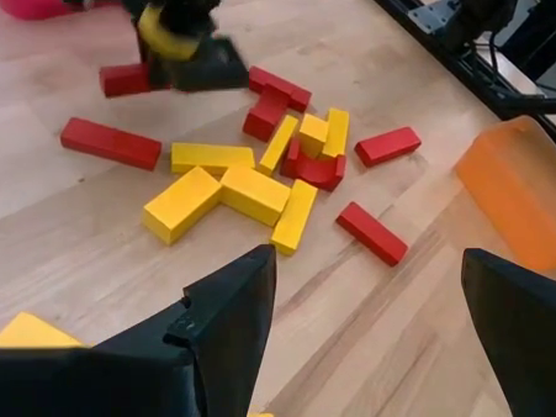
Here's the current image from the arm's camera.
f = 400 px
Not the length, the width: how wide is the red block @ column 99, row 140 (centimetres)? 2.7 centimetres.
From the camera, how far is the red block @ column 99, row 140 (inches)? 13.3 inches.
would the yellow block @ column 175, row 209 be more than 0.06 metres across No.
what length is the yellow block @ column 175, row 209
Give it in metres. 0.066 metres.
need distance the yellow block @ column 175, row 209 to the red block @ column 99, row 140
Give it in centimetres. 9.5 centimetres.
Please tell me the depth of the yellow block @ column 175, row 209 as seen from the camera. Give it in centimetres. 32.0 centimetres.
